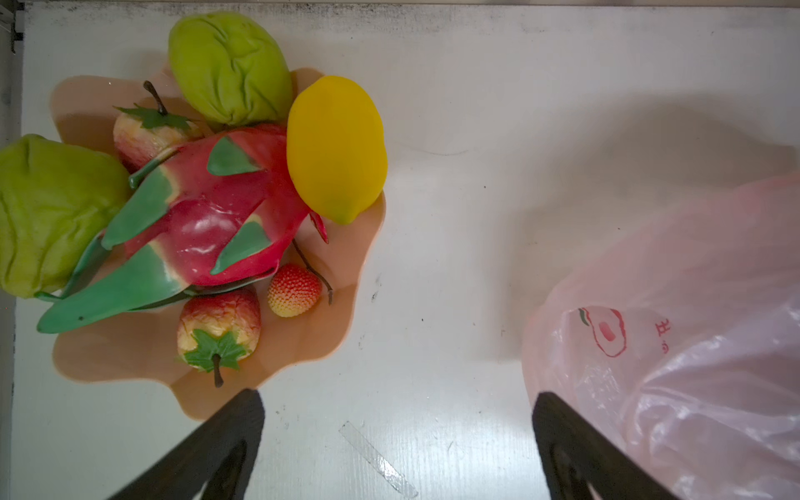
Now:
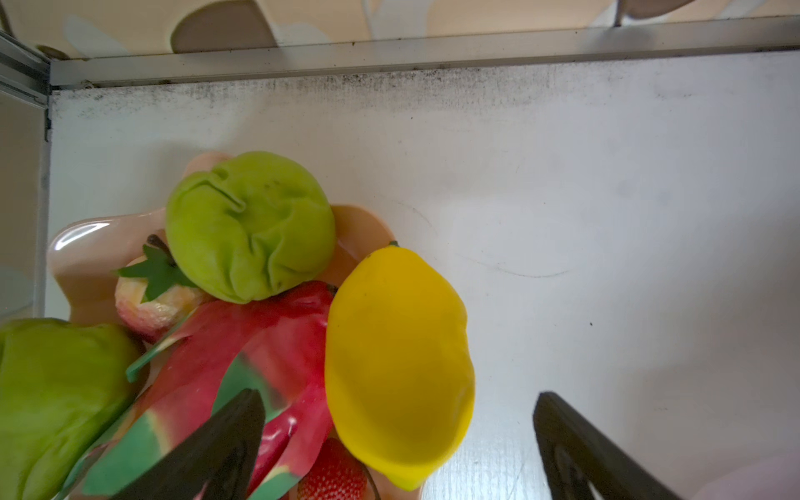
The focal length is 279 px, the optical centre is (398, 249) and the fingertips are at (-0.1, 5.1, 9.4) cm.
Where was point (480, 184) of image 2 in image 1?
[404, 87]
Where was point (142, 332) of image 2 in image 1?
[137, 164]
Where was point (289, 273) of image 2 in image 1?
[259, 96]
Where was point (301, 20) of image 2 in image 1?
out of view
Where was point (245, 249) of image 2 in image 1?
[229, 67]
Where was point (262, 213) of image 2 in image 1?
[240, 45]
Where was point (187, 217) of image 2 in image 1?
[186, 40]
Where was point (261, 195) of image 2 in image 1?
[239, 31]
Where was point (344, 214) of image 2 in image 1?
[299, 77]
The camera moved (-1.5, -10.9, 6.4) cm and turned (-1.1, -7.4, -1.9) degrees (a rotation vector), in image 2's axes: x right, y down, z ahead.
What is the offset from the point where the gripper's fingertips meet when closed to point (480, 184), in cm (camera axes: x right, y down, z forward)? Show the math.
Same point in image 1: (404, 87)
Lens distortion: small, but non-square pixels can throw off triangulation
Estimated depth ~ 20.6 cm
Right of the camera ~ 6.0 cm
Down from the camera ~ -4.5 cm
From the fingertips = (right, down, depth) - fingertips = (6.0, -4.5, 20.6) - (-0.1, 5.1, 9.4) = (6.1, -9.6, 11.2) cm
Between the fingers? no
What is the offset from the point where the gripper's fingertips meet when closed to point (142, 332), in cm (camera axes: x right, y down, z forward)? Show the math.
Same point in image 1: (137, 164)
Lens distortion: small
Without the rotation = (137, 164) rotated by (1.1, 7.4, 1.9) degrees = (199, 160)
Disparity in y = 160 - 332 = -172 px
Pixels from centre = 160 - 249 = -89 px
Depth = (focal length * move down - pixels from centre * move ahead) / disparity = (279 * (-10.9) - (-89) * 6.4) / (-172) = (-3041.1 - (-569.6)) / (-172) = -2471.5 / (-172) = 14.4 cm
Right of the camera ~ -13.3 cm
Down from the camera ~ 4.0 cm
From the fingertips = (right, down, depth) - fingertips = (-13.3, 4.0, 14.4) - (-0.1, 5.1, 9.4) = (-13.2, -1.1, 5.0) cm
Between the fingers? no
